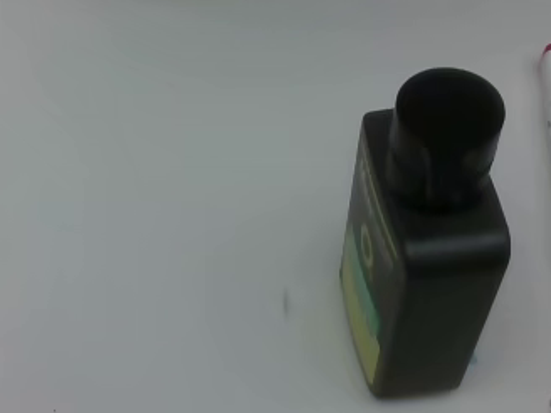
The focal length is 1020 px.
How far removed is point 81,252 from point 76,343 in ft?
0.147

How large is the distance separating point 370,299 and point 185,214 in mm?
115

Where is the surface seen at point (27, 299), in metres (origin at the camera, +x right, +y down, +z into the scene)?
(-0.107, 0.041, 0.438)

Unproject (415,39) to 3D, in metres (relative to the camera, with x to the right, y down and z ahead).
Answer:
(0.071, -0.085, 0.528)

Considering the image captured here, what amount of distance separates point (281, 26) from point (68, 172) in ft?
0.457

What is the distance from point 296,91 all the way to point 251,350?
0.469 feet

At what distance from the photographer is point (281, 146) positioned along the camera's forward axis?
1.602 ft

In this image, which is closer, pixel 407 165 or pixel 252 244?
pixel 407 165

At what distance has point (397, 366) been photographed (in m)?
0.388

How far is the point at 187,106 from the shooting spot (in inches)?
19.72

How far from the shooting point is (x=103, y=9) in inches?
21.15

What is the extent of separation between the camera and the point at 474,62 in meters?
0.520

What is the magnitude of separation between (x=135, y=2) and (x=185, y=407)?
23.3 cm

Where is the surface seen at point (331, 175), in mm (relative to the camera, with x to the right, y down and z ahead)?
(26, -15, 479)

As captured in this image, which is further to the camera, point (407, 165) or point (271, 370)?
point (271, 370)

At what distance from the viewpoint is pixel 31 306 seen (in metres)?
0.436

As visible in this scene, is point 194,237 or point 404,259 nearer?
point 404,259

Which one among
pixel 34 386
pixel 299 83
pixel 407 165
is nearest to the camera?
pixel 407 165

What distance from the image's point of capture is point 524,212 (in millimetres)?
470

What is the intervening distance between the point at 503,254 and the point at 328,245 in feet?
0.434

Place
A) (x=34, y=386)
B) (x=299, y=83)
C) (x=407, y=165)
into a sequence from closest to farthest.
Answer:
(x=407, y=165)
(x=34, y=386)
(x=299, y=83)

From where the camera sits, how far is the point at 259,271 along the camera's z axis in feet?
1.473

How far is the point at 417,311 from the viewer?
0.353 m
